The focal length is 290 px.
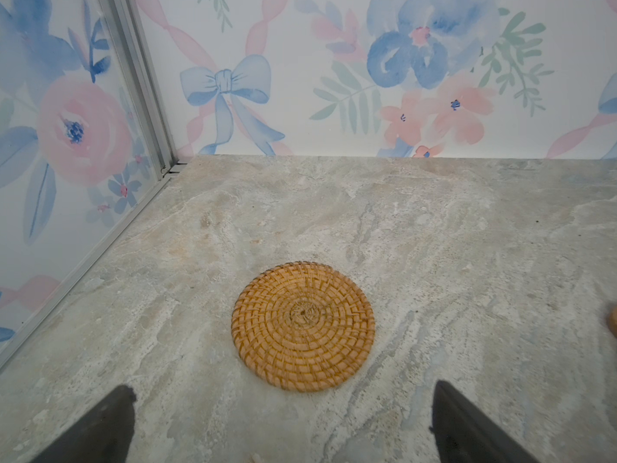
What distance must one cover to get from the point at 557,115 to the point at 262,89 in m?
0.394

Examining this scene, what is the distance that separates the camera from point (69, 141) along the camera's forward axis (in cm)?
31.2

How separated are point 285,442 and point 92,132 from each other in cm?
39.1

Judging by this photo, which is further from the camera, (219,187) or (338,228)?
(219,187)

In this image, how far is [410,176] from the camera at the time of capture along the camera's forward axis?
0.384 meters

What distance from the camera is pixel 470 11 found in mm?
361

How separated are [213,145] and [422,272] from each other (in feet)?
1.217

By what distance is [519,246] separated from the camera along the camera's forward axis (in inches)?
11.19

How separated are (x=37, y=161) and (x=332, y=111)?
364 millimetres

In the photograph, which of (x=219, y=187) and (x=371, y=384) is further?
(x=219, y=187)

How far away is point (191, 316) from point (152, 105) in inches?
13.76

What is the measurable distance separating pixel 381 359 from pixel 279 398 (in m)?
0.071

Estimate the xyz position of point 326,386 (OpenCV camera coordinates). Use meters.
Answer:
(0.010, 0.090, 0.183)

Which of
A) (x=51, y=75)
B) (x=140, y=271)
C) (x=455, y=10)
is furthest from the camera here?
(x=455, y=10)

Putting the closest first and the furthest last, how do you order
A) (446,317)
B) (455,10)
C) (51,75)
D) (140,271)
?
(446,317)
(140,271)
(51,75)
(455,10)

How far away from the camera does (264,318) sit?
21.7 centimetres

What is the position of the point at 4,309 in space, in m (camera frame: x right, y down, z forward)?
(-0.290, 0.070, 0.249)

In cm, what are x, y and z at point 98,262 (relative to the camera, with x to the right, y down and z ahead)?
(-20.7, 2.9, 26.7)

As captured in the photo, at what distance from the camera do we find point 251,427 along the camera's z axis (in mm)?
168

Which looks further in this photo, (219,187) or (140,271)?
(219,187)

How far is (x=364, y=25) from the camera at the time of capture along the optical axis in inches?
14.70

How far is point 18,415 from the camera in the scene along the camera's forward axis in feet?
0.545

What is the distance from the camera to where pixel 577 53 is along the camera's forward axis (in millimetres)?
379
